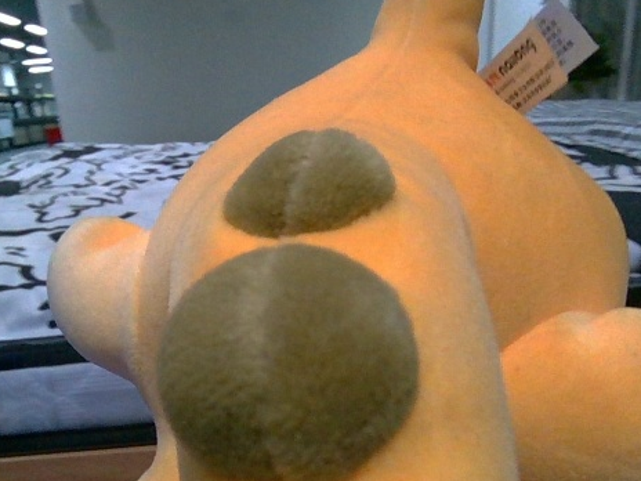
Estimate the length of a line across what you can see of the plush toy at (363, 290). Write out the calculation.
True size ≈ 15.8 cm
Edges: (50, 290), (625, 290)
Size in the image = 625 - 50 = 575 px
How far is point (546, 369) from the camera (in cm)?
10.5
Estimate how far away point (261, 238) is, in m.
0.071
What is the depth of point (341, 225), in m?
0.071
